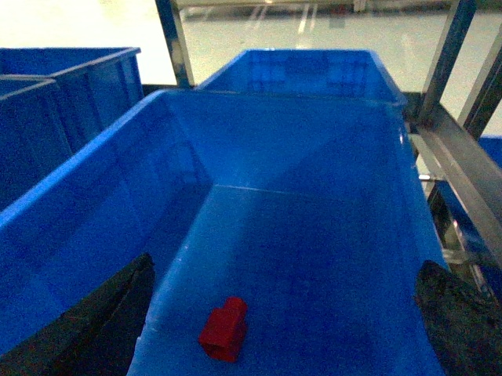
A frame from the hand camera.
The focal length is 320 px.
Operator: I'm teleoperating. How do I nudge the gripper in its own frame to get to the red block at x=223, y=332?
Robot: Left by 40 millimetres / down by 187 millimetres / forward by 112 millimetres.
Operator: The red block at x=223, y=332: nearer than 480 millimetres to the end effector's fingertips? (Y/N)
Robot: Y
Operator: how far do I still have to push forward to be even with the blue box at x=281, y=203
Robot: Approx. 345 millimetres.
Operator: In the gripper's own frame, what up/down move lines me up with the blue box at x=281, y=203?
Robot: Down by 188 millimetres.
